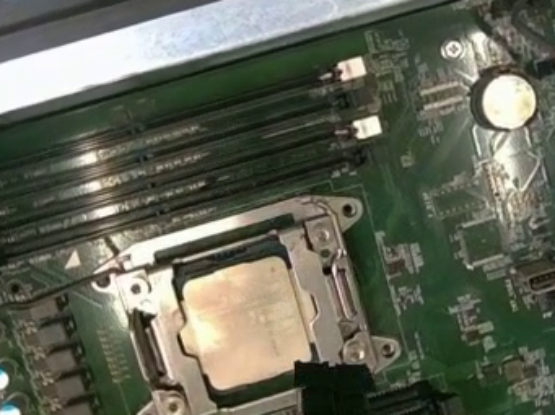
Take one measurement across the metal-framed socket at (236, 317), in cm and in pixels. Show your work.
Actual size ≈ 8.6 cm
Edges: (132, 345), (357, 286)
Apparent size = √((357 - 132)² + (345 - 286)²) = 233 px
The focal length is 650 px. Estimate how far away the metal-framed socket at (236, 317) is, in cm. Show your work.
Depth = focal length × actual size / apparent size = 650 × 8.6 / 233 = 24.0 cm
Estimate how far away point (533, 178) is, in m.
0.246
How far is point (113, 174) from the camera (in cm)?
23.7
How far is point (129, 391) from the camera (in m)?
0.244
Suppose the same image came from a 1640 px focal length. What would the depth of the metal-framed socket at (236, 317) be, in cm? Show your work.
Depth = focal length × actual size / apparent size = 1640 × 8.6 / 233 = 60.5 cm
